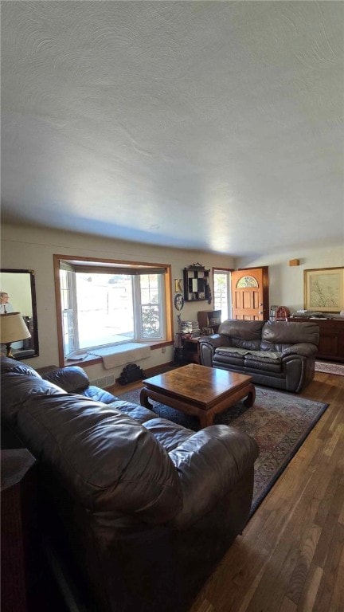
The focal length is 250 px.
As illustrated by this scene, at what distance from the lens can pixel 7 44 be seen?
81 cm

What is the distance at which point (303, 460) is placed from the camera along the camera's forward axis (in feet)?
6.57

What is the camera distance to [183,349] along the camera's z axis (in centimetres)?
479

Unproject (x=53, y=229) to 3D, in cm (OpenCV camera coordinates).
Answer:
(-149, -96, 313)

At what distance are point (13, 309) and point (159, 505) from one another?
2.72 metres

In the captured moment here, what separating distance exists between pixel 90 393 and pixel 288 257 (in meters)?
4.96

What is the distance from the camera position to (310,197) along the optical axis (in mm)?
2396

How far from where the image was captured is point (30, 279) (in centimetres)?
296

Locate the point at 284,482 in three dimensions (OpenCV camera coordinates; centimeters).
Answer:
(81, 127, 179)

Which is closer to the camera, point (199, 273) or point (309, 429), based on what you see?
point (309, 429)

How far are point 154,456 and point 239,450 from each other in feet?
2.03

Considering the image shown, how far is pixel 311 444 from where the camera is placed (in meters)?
2.20

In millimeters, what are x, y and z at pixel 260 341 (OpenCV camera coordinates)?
(1471, 587, 4121)

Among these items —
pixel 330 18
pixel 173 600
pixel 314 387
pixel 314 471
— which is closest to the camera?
pixel 330 18

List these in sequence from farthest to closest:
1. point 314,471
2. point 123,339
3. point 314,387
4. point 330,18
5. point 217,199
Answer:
point 123,339 → point 314,387 → point 217,199 → point 314,471 → point 330,18

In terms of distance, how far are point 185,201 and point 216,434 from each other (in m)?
1.94

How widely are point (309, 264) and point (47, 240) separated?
4.96 m

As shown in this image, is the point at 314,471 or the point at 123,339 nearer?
the point at 314,471

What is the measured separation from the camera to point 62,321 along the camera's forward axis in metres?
3.30

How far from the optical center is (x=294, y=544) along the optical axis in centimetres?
136

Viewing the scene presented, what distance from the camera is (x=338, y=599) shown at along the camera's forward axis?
1.12 m

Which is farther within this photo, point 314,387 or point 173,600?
point 314,387

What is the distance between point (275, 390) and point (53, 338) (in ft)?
9.87
